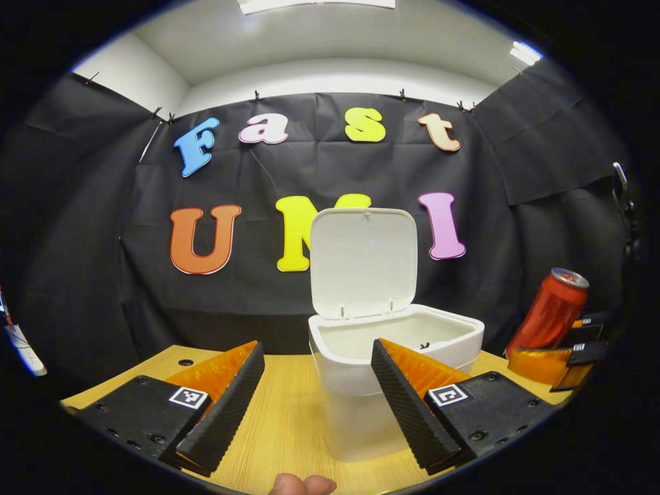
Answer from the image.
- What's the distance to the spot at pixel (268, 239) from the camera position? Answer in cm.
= 70.9
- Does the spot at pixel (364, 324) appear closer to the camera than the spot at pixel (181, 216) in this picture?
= Yes
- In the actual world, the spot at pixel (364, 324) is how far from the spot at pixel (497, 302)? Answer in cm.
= 73.8
